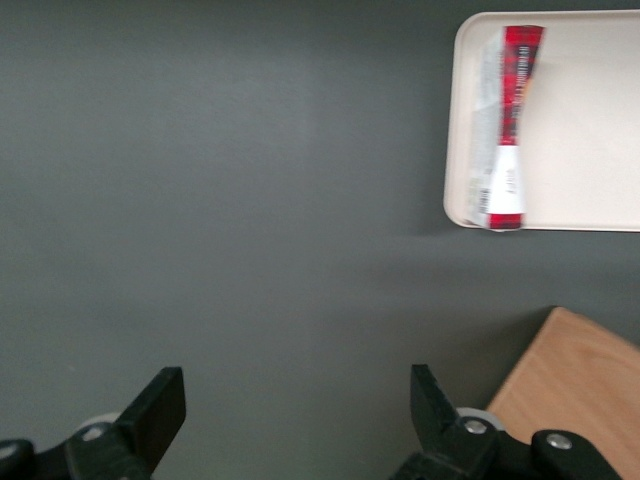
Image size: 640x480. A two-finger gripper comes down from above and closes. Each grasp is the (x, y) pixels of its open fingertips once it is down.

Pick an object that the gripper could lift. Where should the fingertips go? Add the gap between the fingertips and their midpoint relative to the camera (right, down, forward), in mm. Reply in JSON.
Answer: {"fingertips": [[471, 131], [527, 125]], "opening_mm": 61, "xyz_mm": [197, -130, 432]}

